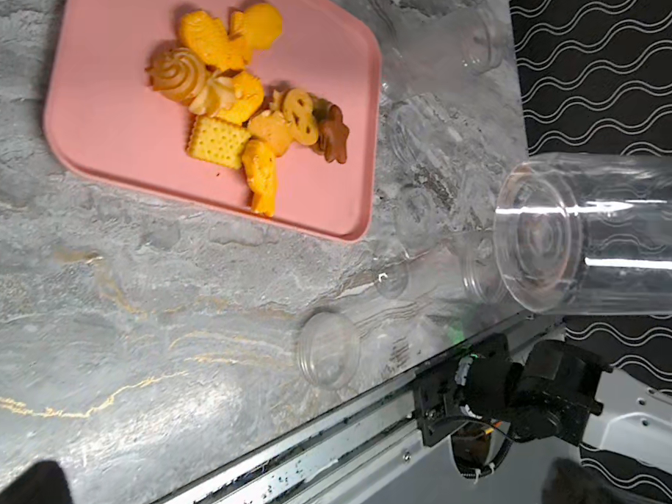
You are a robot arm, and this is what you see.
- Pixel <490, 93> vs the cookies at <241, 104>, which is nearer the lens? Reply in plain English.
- The cookies at <241, 104>, by the look of it.
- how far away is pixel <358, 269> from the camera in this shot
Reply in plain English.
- Depth: 0.501 metres.
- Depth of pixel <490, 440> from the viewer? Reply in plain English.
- Close to 0.612 metres.
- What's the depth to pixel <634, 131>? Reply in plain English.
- I'd estimate 0.721 metres.
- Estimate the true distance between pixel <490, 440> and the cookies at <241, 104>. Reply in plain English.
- That's roughly 0.468 metres.
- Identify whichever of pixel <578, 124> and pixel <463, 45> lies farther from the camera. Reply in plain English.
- That's pixel <578, 124>.
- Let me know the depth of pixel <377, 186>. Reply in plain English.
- About 0.526 metres.
